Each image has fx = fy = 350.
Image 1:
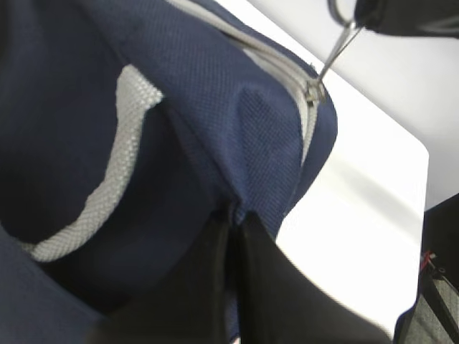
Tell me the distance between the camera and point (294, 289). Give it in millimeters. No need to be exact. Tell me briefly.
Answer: Depth: 73 mm.
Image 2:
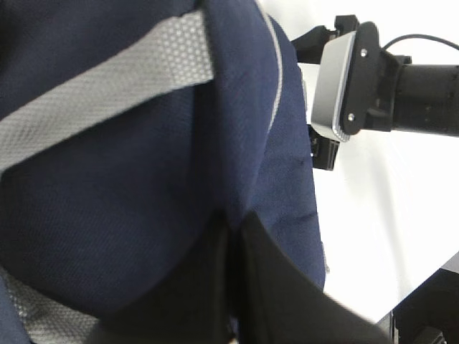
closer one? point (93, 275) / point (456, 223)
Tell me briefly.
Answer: Pretty sure it's point (93, 275).
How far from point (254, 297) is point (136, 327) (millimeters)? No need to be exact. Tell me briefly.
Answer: Just about 25 mm.
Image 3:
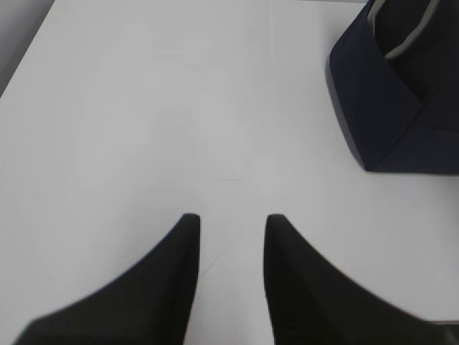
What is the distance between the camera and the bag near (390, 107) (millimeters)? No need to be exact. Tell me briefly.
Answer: Roughly 389 mm from the viewpoint.
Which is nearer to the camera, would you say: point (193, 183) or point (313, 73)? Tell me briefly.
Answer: Point (193, 183) is closest.
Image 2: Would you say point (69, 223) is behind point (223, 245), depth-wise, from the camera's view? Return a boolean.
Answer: true
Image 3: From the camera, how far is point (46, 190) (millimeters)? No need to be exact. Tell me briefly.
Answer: 399 mm, roughly.
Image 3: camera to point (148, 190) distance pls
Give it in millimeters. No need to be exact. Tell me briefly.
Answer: 407 mm from the camera.
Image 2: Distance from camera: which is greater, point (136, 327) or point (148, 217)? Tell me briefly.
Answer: Point (148, 217).
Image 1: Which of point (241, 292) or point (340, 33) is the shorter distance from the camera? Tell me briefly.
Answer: Point (241, 292), it seems.
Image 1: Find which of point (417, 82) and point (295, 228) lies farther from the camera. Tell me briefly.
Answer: My answer is point (417, 82).
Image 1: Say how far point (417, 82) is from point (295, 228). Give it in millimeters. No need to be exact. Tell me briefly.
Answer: Around 444 mm, point to point.
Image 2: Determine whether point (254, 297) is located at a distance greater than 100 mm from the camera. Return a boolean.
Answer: false
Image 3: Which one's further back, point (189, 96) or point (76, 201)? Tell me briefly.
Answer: That's point (189, 96).
